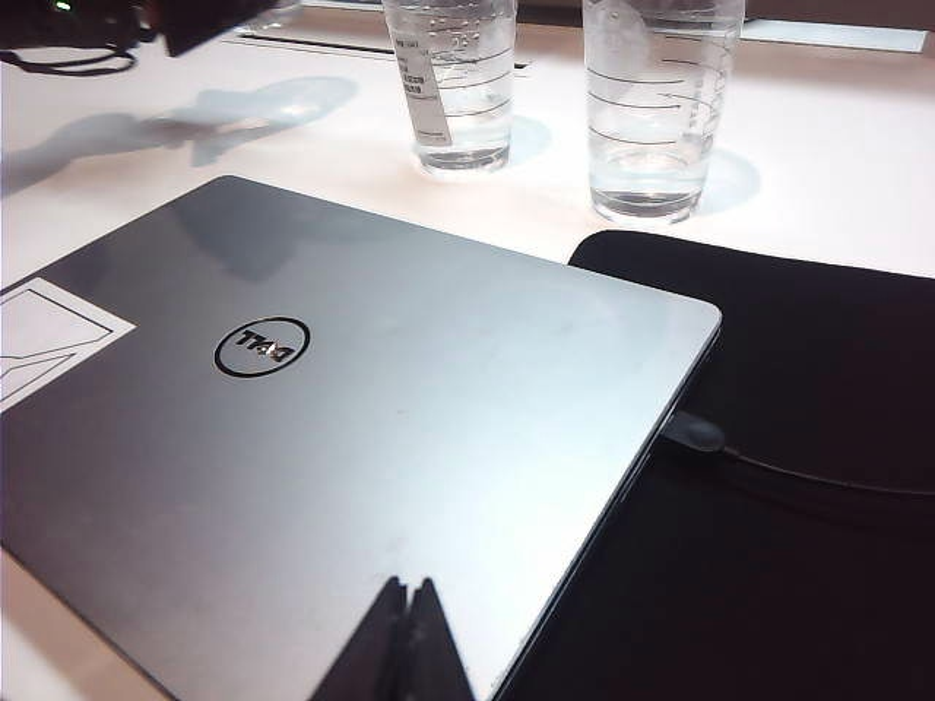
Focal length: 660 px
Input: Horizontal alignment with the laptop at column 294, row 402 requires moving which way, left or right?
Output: left
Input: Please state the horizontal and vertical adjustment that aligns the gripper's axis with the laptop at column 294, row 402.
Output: left 2.5 inches; down 2.8 inches
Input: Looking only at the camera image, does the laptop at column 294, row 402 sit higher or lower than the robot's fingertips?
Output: higher
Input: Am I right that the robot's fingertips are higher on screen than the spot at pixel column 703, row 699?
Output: yes
